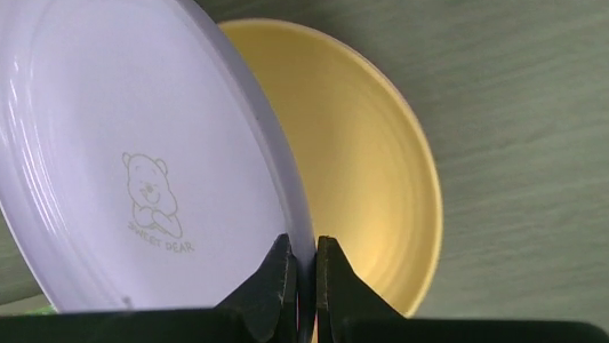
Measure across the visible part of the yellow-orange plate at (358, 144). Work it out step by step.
Actual size ≈ 15.2 cm
Opposite edges: (297, 24), (422, 299)
Size in the image = √((422 - 297)² + (299 - 24)²) = 302 px
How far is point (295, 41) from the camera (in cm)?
22.6
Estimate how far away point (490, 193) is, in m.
0.26
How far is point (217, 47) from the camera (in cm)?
11.9
